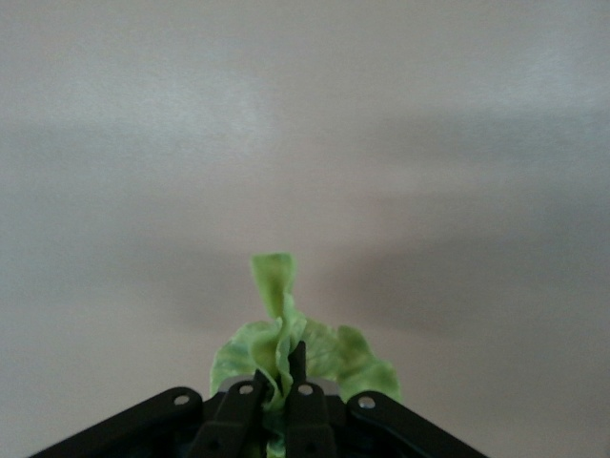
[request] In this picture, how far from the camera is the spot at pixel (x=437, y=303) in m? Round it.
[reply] 0.30m.
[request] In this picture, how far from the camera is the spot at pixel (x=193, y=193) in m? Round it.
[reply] 0.29m.
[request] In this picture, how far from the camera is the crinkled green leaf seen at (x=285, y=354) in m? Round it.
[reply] 0.14m.
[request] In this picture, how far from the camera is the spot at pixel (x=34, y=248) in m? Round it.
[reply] 0.31m.
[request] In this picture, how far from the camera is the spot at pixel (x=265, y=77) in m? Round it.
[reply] 0.26m.
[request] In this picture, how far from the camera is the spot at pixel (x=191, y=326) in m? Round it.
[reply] 0.32m.
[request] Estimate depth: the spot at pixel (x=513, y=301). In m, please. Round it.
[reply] 0.30m.
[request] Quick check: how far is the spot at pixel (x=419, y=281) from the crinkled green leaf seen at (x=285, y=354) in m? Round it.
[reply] 0.18m.
